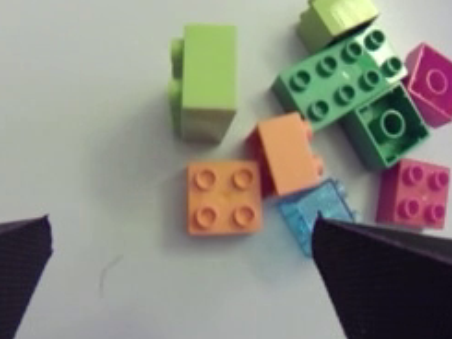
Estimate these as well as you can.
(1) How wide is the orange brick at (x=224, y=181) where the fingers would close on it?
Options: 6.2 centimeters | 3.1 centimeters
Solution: 3.1 centimeters
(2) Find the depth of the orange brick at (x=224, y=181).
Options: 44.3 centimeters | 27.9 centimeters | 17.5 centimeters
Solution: 17.5 centimeters
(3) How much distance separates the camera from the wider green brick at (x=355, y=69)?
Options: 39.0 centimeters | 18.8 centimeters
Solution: 18.8 centimeters
